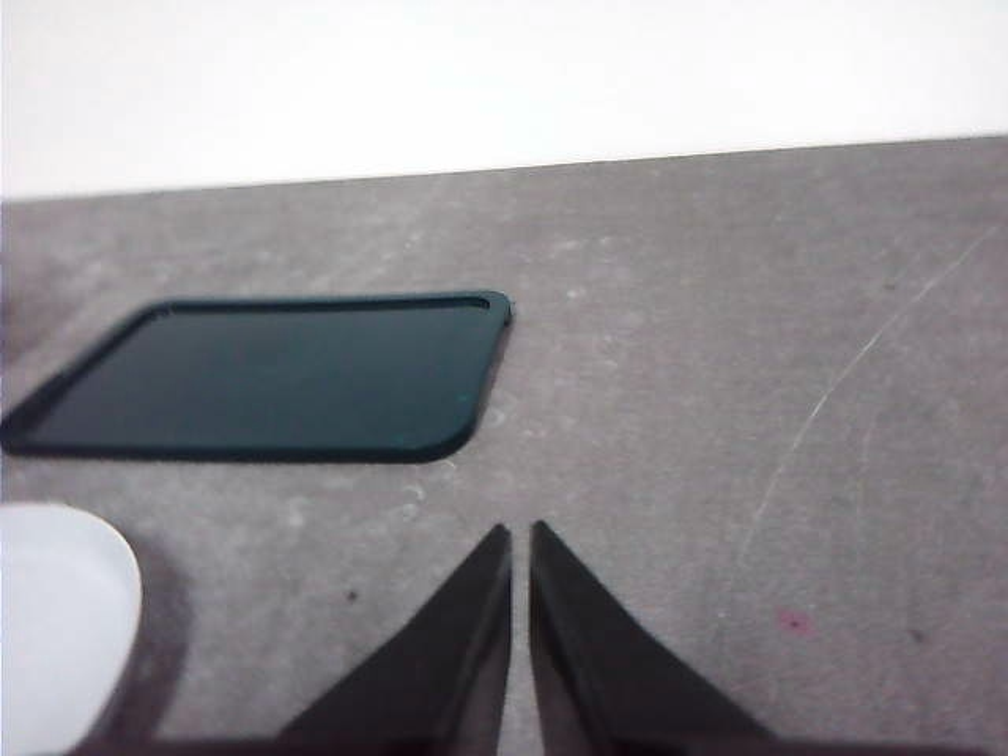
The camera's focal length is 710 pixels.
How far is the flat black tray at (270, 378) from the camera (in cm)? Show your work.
Real span ≈ 27.2 cm
Edge pixels: (35, 389), (493, 375)
Apparent span = √((493 - 35)² + (389 - 375)²) = 458 px
Distance = focal length · real span / apparent span = 710 · 27.2 / 458 = 42.2 cm
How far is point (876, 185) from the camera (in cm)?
54.6
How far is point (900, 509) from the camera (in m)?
0.273
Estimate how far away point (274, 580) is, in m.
0.280
